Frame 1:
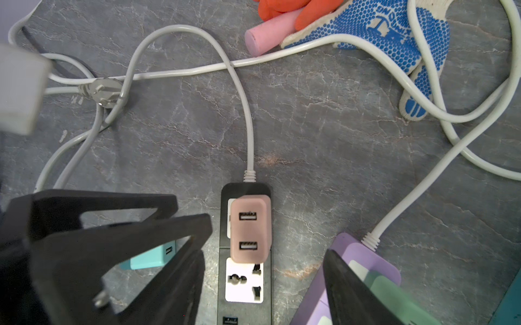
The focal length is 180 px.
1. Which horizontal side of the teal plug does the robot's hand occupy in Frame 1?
right
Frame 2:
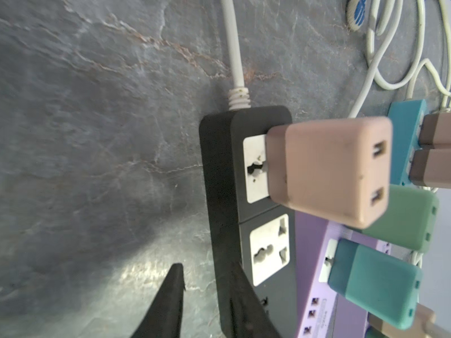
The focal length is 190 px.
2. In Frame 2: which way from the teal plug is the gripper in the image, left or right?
left
